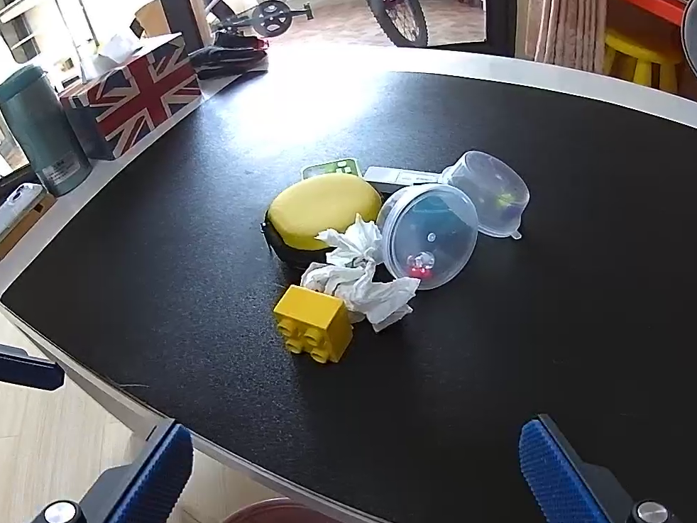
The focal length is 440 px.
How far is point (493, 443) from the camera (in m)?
0.187
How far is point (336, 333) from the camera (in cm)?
21.7
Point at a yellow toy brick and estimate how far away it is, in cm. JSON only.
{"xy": [314, 327], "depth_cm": 20.9}
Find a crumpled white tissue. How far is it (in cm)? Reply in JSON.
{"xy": [364, 277], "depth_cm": 20.8}
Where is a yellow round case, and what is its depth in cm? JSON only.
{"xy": [321, 216], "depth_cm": 26.1}
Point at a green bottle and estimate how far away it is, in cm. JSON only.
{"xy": [40, 130], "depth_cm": 36.0}
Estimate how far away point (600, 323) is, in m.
0.217
